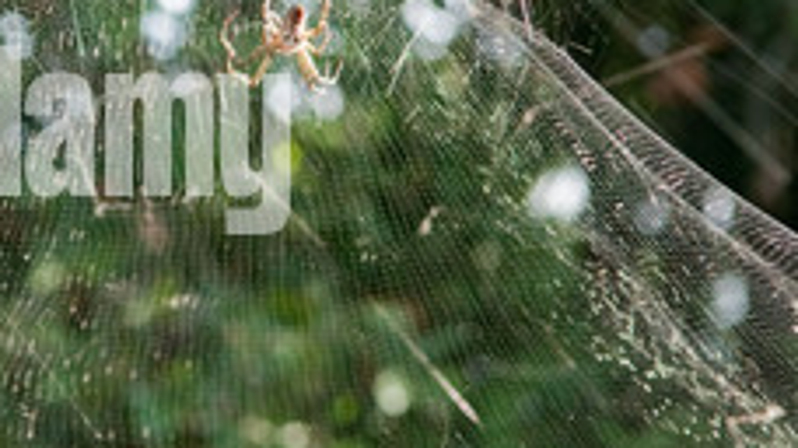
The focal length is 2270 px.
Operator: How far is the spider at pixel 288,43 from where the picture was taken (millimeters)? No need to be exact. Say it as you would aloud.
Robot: six hundred four millimetres
